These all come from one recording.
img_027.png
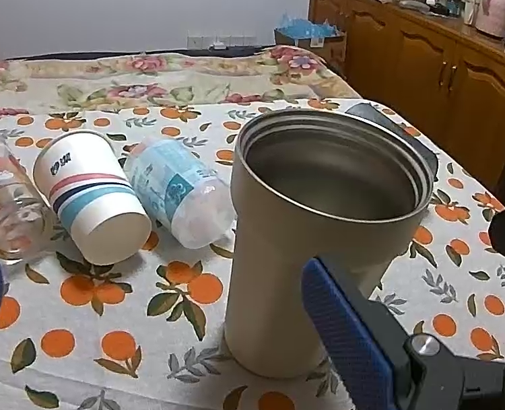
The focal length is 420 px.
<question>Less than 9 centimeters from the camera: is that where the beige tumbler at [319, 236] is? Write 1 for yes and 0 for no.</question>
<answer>0</answer>
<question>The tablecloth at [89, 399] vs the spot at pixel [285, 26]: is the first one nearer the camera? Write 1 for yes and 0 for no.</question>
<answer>1</answer>
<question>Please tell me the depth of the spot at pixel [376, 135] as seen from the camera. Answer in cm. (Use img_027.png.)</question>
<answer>20.6</answer>
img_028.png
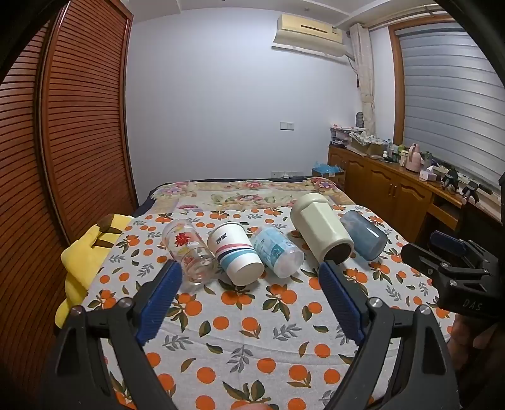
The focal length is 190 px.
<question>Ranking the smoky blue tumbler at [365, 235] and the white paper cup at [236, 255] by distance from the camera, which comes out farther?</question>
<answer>smoky blue tumbler</answer>
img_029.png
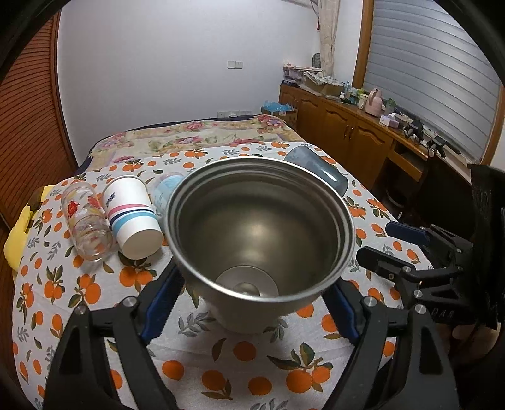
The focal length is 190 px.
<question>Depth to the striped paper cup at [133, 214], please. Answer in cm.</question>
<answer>17.6</answer>
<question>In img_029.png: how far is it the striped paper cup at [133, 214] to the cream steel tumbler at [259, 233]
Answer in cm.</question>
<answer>13.5</answer>
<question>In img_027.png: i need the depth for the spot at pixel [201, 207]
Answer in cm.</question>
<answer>28.4</answer>
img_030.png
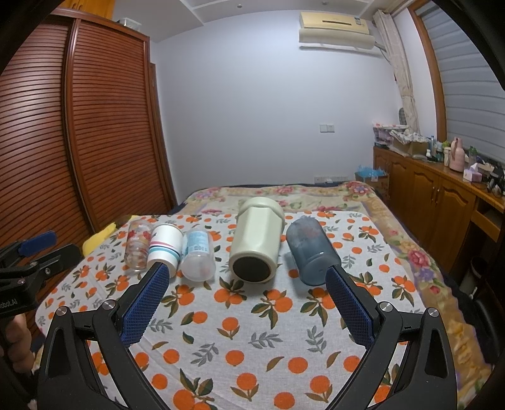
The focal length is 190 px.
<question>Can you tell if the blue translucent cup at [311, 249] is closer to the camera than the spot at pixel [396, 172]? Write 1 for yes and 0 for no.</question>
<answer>1</answer>
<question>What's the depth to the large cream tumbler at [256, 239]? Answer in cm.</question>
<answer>26.5</answer>
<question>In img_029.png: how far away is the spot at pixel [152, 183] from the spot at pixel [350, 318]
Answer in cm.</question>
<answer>33.0</answer>
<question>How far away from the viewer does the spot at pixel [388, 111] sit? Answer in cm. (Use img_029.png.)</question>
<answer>116.5</answer>
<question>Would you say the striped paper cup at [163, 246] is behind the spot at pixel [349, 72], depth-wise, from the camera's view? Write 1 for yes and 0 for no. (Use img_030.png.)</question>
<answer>0</answer>
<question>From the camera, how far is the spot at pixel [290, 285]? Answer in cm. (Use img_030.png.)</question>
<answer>26.6</answer>
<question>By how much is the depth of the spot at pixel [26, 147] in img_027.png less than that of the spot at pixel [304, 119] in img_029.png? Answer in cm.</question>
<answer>140.0</answer>
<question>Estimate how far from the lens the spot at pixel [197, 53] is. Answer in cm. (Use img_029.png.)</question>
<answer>143.0</answer>
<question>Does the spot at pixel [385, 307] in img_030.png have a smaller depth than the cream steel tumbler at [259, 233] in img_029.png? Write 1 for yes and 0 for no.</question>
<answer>1</answer>
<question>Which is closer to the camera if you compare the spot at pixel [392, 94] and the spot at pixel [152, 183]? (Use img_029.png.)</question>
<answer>spot at pixel [152, 183]</answer>
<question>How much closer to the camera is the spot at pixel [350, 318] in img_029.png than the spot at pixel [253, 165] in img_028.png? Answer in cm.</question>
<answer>220.3</answer>
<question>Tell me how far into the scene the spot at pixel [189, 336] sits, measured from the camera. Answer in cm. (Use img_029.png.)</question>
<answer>14.6</answer>
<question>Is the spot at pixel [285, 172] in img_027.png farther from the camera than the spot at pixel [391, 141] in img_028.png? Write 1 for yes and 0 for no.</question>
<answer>0</answer>
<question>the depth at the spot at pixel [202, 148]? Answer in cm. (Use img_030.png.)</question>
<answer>223.5</answer>
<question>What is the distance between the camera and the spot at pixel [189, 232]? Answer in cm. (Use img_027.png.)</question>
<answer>29.0</answer>
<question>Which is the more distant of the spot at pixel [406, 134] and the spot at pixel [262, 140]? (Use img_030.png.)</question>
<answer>spot at pixel [262, 140]</answer>
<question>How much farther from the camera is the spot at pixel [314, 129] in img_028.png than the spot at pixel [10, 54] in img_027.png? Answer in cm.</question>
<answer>33.2</answer>
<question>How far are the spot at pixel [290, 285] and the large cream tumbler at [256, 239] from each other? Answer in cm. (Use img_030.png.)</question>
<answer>8.8</answer>
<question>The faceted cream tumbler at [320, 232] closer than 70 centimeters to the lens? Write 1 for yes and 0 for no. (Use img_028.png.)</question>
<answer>1</answer>
